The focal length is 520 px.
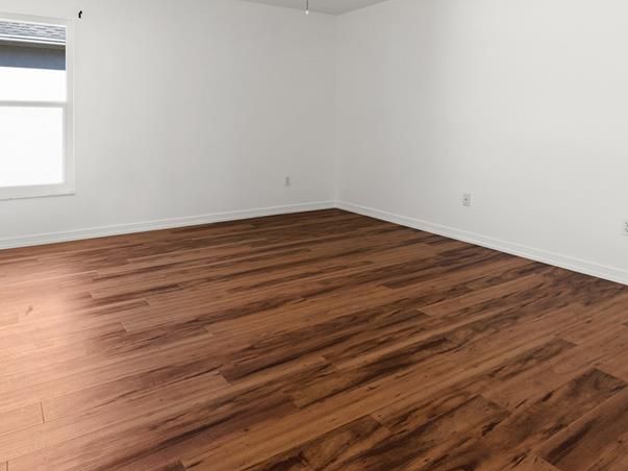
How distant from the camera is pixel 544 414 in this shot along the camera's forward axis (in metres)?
2.11

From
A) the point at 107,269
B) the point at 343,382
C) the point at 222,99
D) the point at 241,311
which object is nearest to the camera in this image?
the point at 343,382

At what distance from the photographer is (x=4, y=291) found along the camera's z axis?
352 centimetres

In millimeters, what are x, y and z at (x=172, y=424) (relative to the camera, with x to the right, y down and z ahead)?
(-535, 709, 2028)

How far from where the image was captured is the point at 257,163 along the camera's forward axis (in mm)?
6078

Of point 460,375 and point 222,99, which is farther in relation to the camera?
point 222,99

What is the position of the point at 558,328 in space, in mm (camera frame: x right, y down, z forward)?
(1374, 517, 2967)

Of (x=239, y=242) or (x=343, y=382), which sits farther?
(x=239, y=242)

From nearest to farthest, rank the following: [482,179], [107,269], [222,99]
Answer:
[107,269], [482,179], [222,99]

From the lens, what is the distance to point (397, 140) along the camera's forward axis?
5.72 meters

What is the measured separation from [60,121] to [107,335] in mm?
2820

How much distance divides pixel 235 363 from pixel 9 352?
1122mm

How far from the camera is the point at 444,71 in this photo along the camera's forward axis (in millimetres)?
5053

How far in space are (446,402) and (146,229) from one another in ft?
13.1

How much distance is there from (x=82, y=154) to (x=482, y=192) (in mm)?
3779

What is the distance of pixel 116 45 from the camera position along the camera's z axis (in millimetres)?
4923

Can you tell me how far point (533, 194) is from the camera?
4395mm

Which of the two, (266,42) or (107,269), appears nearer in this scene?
(107,269)

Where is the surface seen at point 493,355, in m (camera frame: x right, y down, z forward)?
(0.88, 0.59, 2.61)

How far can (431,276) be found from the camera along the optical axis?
3913mm

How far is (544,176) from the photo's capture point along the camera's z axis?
14.1 ft

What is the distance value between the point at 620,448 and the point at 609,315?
4.86 ft

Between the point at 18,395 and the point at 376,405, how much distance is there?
148 centimetres
